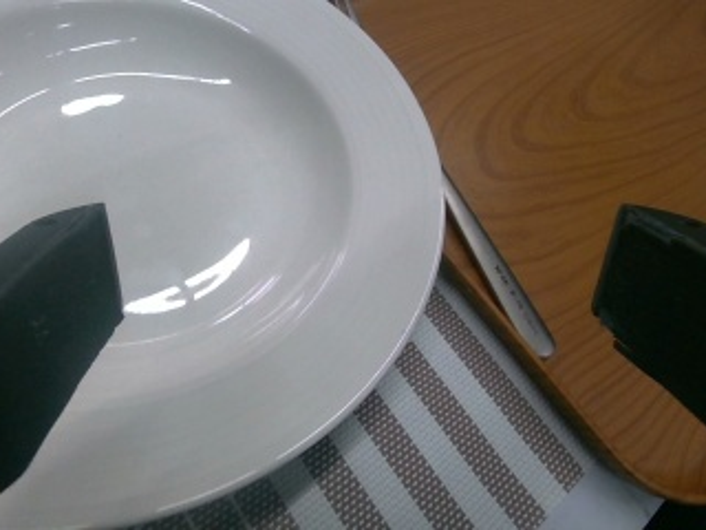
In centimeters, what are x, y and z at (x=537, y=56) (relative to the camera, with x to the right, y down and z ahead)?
(9.9, -11.2, 26.2)

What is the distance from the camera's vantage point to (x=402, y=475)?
157 millimetres

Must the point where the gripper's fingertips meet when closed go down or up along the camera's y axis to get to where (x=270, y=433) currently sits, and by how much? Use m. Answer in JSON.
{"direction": "down", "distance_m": 0.048}

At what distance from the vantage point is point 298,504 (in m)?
0.146

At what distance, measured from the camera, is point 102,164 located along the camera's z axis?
172mm

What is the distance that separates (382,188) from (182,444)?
10.3 centimetres

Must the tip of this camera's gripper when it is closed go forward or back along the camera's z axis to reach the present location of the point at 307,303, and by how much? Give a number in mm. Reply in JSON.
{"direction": "forward", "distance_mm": 41}

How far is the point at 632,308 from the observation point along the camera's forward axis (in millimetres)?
81

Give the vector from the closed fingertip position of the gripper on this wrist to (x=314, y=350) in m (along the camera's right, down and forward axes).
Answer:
(-0.010, 0.029, 0.030)

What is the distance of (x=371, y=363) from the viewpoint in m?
0.136

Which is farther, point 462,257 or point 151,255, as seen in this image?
point 462,257

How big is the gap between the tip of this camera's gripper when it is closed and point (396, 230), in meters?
0.055

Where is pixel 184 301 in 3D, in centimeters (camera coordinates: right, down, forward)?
(-5.7, 1.2, 15.7)

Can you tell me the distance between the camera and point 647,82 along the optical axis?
0.274m

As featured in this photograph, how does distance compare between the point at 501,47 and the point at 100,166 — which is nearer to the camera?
the point at 100,166

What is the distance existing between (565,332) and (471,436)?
5.8cm

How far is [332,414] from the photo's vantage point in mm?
126

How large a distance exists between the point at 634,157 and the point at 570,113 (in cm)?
3.8

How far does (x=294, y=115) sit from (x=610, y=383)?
16.0 cm

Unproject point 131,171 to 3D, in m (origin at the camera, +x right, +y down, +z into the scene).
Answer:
(-0.083, -0.035, 0.174)

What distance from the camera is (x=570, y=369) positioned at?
0.185 metres

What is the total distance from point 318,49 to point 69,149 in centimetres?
10.3

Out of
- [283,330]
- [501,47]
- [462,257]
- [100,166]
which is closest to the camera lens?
[283,330]

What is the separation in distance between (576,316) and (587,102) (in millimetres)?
124

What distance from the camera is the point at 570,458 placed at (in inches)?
6.84

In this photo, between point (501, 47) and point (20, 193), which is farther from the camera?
point (501, 47)

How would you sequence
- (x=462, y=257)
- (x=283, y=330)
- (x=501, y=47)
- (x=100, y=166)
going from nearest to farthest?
1. (x=283, y=330)
2. (x=100, y=166)
3. (x=462, y=257)
4. (x=501, y=47)
